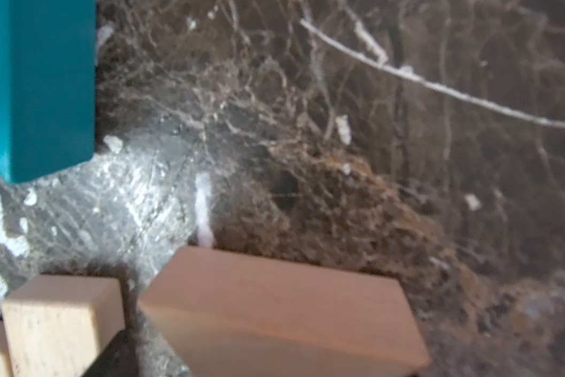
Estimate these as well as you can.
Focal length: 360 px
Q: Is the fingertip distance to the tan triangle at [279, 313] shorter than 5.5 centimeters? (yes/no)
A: yes
